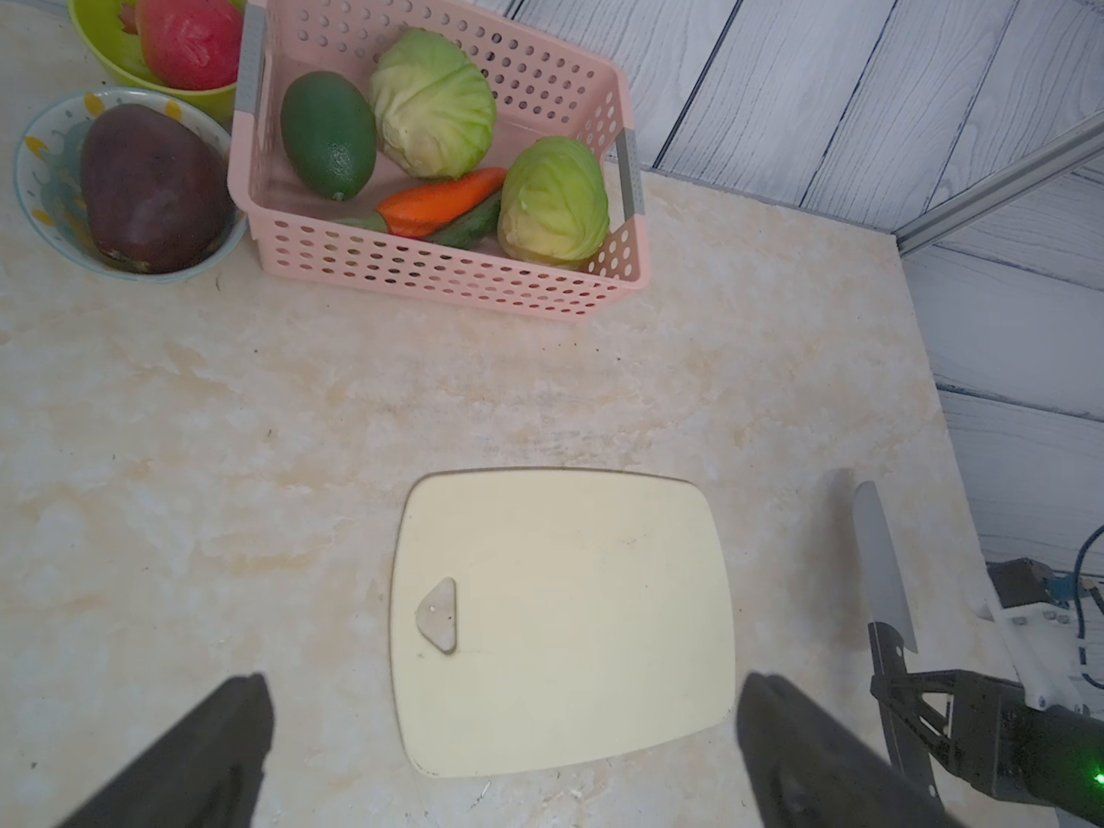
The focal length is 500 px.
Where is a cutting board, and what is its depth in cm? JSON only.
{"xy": [560, 575], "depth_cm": 38.7}
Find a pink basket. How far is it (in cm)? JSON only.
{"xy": [330, 12], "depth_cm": 38.7}
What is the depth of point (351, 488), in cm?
34.8
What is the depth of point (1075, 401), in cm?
68.7
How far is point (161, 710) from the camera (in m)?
0.282
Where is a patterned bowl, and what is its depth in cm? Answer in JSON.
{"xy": [49, 149], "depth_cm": 29.3}
